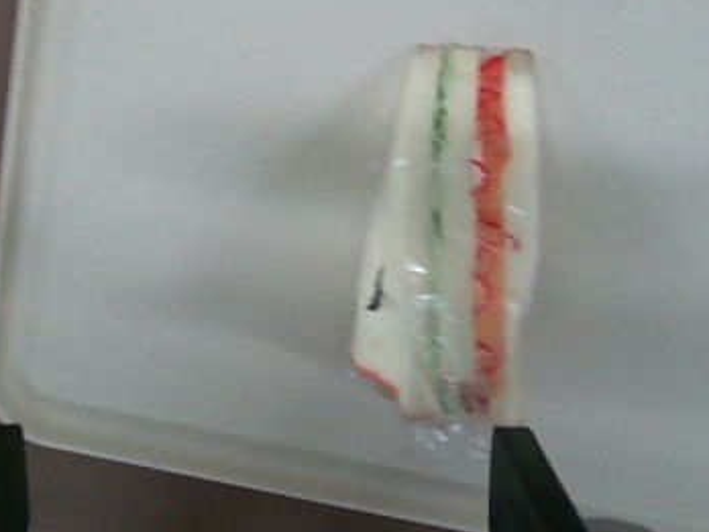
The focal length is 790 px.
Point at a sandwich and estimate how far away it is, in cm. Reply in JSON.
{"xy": [459, 235], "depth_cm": 26.4}
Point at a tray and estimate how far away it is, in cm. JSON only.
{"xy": [198, 94], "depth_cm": 32.6}
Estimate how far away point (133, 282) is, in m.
0.35
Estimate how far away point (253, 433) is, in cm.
36.5
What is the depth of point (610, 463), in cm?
36.7
